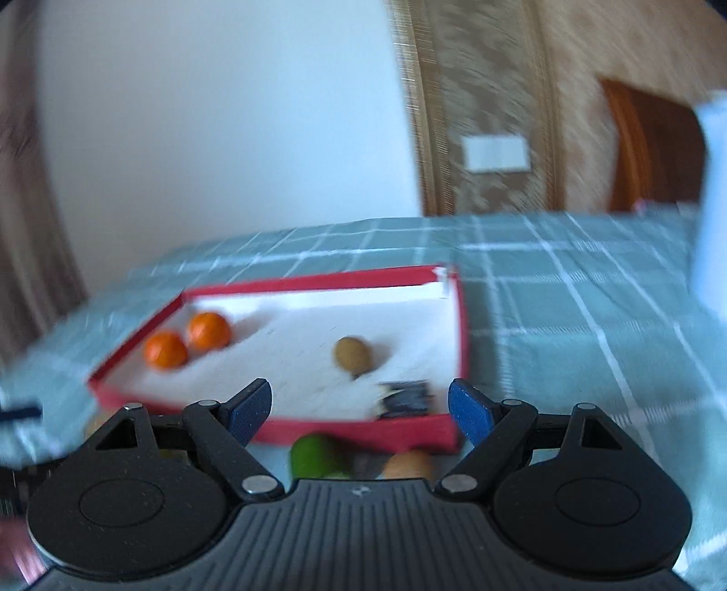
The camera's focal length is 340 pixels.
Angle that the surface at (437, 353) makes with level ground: 3°
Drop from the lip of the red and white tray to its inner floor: 3.2 cm
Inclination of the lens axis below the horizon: 26°
